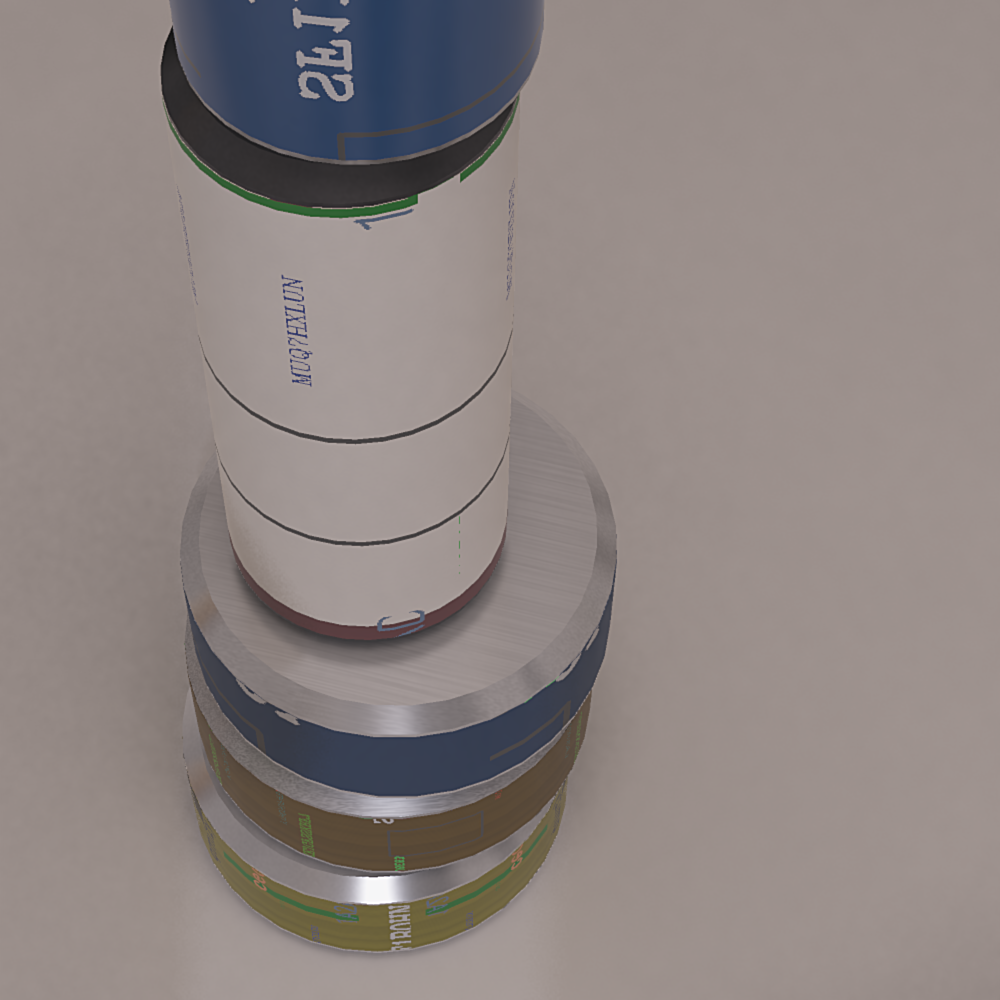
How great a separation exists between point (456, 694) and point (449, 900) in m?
0.080

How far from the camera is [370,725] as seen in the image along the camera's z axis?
17.39 inches

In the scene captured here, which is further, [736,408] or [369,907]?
[736,408]

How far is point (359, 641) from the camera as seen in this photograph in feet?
1.454

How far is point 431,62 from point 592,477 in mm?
165

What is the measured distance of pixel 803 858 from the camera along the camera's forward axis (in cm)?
54.0

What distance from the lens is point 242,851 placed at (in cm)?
50.4

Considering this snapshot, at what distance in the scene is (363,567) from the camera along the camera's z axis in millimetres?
421

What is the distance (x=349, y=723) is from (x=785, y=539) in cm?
17.7

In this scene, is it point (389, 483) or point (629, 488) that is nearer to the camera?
point (389, 483)

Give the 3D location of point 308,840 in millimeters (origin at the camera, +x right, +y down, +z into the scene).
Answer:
(-39, 70, 488)

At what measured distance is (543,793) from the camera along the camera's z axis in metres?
0.495

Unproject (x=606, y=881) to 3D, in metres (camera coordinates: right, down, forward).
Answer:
(0.024, 0.086, 0.536)

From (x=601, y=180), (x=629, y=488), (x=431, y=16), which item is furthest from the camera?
(x=601, y=180)

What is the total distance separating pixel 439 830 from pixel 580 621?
5.8 cm

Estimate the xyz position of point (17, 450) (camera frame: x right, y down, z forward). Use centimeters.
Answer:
(-12.1, -1.2, 59.7)

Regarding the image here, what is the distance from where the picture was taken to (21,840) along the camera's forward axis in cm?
53.9

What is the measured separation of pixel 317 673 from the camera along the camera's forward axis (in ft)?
1.457

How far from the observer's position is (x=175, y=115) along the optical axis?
0.345 metres

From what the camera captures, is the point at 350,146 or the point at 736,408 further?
the point at 736,408

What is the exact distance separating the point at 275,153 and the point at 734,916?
25.5cm

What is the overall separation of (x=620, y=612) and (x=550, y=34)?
189mm

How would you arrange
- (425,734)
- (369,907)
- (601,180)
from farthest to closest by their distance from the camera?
(601,180), (369,907), (425,734)
